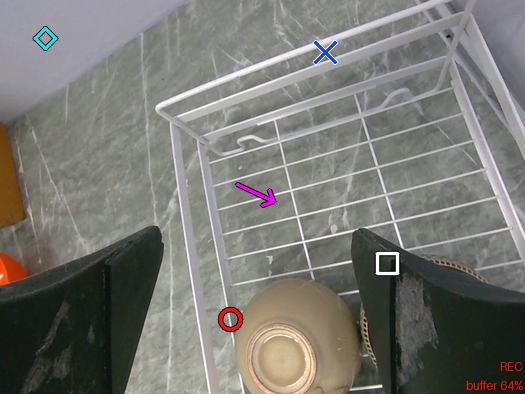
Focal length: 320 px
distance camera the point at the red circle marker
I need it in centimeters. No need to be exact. 31 centimeters
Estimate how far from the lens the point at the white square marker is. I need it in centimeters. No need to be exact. 11 centimeters
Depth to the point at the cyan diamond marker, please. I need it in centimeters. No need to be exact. 44 centimeters
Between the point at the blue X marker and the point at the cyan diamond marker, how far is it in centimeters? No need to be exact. 38 centimeters
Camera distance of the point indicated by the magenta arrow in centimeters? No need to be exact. 37 centimeters
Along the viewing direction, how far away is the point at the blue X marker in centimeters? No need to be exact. 38 centimeters
